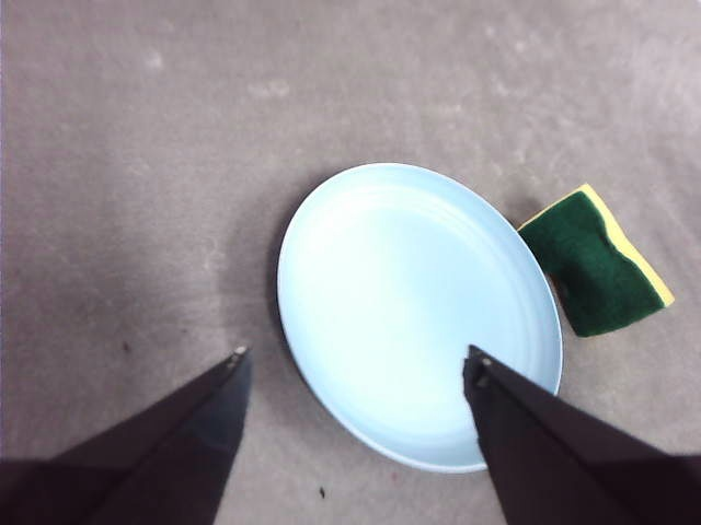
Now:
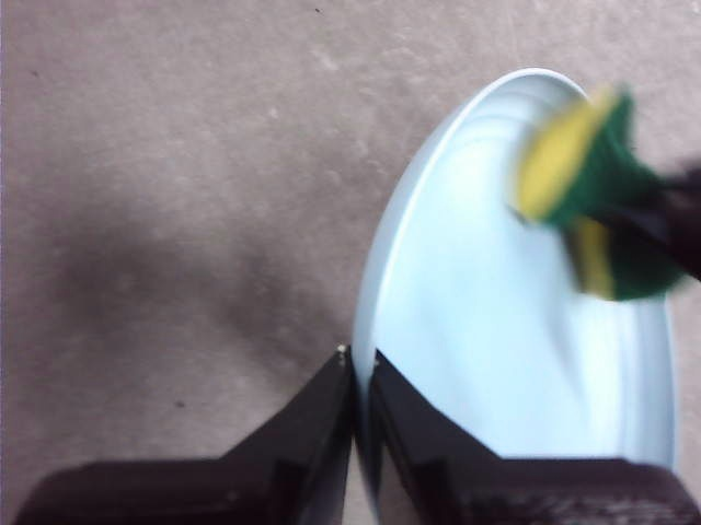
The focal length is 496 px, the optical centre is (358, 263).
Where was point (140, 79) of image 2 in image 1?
[370, 53]
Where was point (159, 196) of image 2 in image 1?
[373, 139]
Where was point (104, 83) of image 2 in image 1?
[345, 47]
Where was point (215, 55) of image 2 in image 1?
[424, 55]
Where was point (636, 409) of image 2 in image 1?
out of view
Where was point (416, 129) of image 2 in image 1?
[565, 159]
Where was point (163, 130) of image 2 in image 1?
[381, 94]
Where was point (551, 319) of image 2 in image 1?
out of view
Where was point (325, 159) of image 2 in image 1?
[494, 156]
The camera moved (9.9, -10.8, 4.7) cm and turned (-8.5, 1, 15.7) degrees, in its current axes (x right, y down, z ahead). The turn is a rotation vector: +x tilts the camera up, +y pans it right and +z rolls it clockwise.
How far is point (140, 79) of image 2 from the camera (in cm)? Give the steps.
Same point in image 1: (370, 53)
Lens distortion: small
With the camera's turn undone = (370, 53) rotated by (8.5, -1, -15.7) degrees = (290, -33)
Disparity in x = 290 − 140 = 150 px
Pixels from centre = 290 − 358 = -68 px
Depth = (focal length × move right − pixels from centre × move ahead) / disparity = (496 × 9.9 − (-68) × 4.7) / 150 = (4910.4 − (-319.6)) / 150 = 5230 / 150 = 34.9 cm
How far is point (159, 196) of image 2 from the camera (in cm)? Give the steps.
Same point in image 1: (373, 139)
Lens distortion: small
With the camera's turn undone = (373, 139) rotated by (8.5, -1, -15.7) degrees = (319, 60)
Disparity in x = 319 − 159 = 160 px
Pixels from centre = 319 − 358 = -39 px
Depth = (focal length × move right − pixels from centre × move ahead) / disparity = (496 × 9.9 − (-39) × 4.7) / 160 = (4910.4 − (-183.3)) / 160 = 5093.7 / 160 = 31.8 cm
